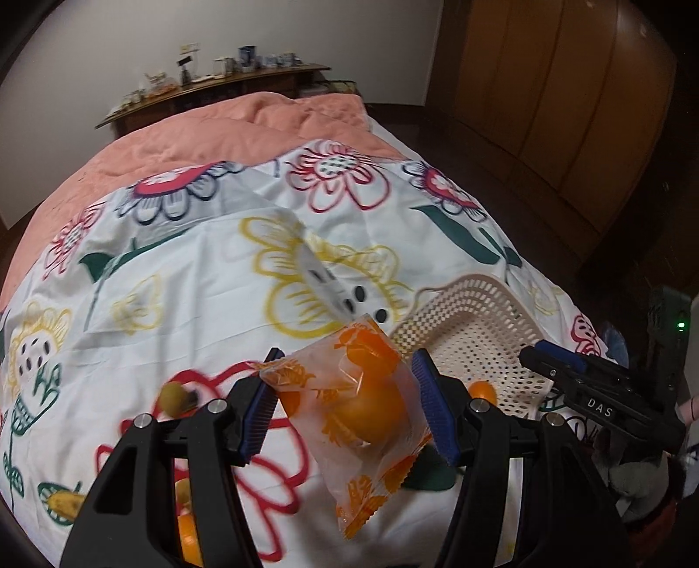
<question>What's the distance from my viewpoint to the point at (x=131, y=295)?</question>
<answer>about 19.5 centimeters</answer>
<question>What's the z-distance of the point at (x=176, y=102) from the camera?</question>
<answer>about 143.3 centimeters</answer>
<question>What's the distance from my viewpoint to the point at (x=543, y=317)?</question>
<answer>about 32.7 centimeters</answer>
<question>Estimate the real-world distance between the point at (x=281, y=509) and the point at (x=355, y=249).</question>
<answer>about 30.8 centimeters</answer>
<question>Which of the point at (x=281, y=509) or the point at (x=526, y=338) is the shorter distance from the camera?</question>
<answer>the point at (x=281, y=509)</answer>
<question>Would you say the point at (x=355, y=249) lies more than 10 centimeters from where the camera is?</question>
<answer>yes</answer>
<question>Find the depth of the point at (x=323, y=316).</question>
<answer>about 21.4 centimeters</answer>
